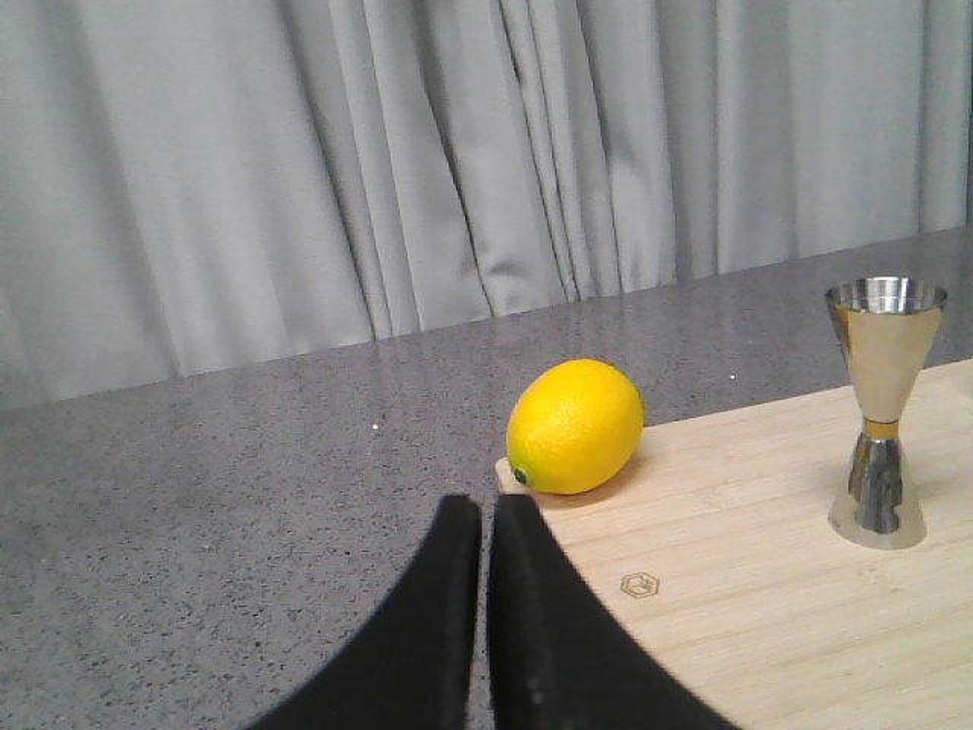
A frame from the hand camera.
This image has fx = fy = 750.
<question>When you look at this picture and think about how far things are from the camera, which would you say is nearer, the lemon @ column 579, row 417 or the jigger @ column 887, row 318? Reply in plain English.</question>
<answer>I'd say the jigger.</answer>
<question>Could a parallel gripper set to 10 centimetres close around the lemon @ column 579, row 417?</question>
<answer>yes</answer>
<question>Distance from the jigger @ column 887, row 318 to the lemon @ column 579, row 417, in cm? Roughly is fine. Reply in plain English.</question>
<answer>Looks like 15 centimetres.</answer>
